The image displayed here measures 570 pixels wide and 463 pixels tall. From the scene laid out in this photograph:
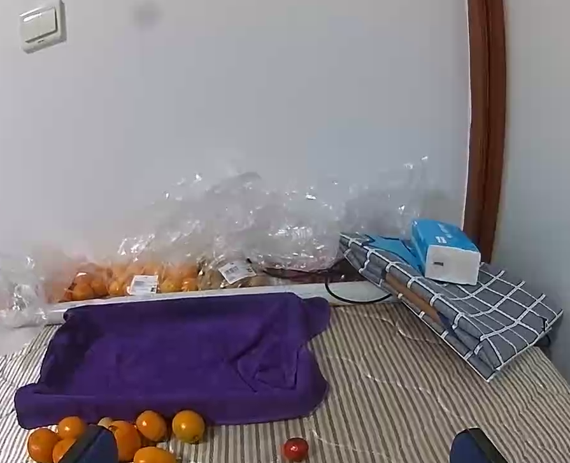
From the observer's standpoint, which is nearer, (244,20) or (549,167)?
(549,167)

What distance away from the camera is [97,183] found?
0.666 meters

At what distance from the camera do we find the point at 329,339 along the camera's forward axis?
1.671 ft

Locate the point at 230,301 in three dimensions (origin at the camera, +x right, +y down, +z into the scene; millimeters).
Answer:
(-78, 99, 553)

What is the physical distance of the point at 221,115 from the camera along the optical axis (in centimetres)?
66.1

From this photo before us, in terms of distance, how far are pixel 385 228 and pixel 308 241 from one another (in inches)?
6.08

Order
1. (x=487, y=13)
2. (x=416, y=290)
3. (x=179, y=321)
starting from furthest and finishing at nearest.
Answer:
(x=487, y=13) > (x=179, y=321) > (x=416, y=290)

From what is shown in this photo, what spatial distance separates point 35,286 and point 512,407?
2.275 feet

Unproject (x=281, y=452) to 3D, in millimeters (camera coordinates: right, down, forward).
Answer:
(-3, 212, 336)

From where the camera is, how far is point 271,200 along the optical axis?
2.214 feet

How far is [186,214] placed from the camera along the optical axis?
689 millimetres

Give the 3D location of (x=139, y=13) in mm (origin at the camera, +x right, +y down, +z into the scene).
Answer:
(-245, -397, 580)

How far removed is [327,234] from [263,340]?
219 millimetres

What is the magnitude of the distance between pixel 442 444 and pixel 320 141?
0.531 metres

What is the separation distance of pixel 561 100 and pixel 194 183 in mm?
635

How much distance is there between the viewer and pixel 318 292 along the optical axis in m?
0.574

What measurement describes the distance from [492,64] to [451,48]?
8.3 cm

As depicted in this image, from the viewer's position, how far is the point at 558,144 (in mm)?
506

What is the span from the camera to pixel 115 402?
1.184 ft

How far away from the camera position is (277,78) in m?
0.652

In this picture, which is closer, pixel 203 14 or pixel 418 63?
pixel 203 14

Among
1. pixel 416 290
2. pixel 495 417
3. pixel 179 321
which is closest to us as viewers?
pixel 495 417

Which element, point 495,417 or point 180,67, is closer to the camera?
point 495,417
